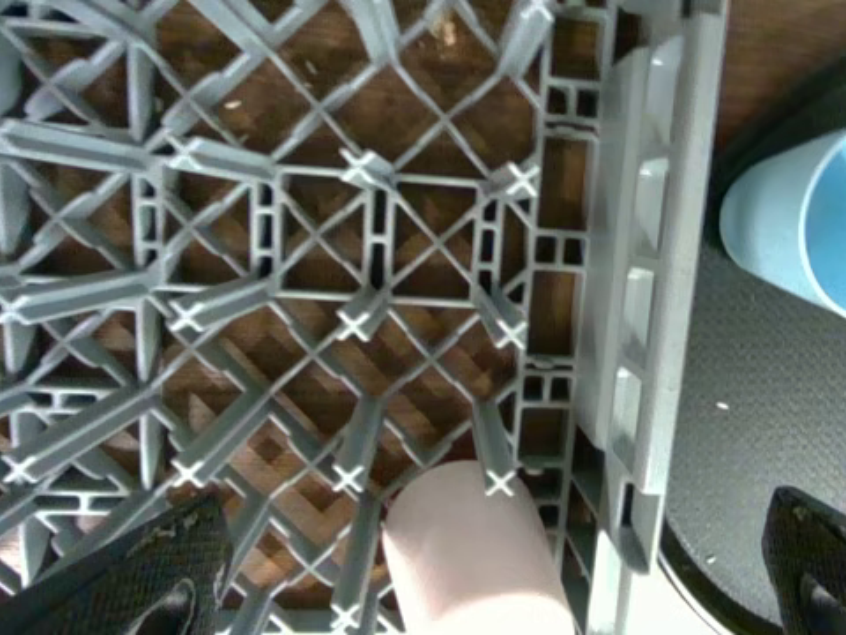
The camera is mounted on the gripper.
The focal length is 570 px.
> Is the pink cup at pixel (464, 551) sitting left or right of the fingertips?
left
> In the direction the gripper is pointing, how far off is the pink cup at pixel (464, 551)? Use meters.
0.086
